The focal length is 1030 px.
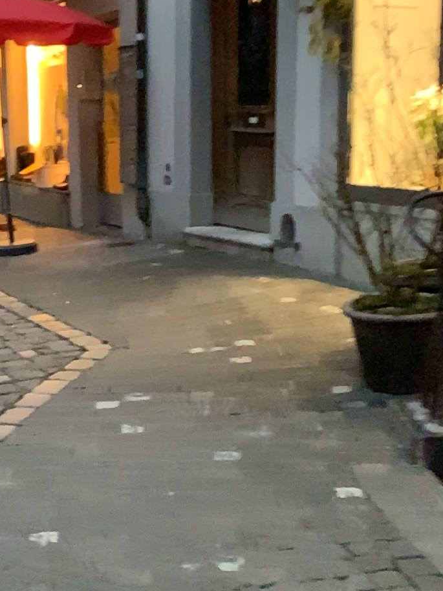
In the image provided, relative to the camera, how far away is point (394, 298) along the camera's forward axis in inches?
169

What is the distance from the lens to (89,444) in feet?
13.0

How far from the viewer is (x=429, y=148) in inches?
184

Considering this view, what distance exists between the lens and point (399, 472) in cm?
371

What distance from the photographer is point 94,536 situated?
315 centimetres

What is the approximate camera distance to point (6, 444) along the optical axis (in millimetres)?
3972

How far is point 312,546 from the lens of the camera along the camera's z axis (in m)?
3.08

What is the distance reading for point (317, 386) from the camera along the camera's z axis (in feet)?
15.6

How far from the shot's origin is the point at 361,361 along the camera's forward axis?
15.1ft
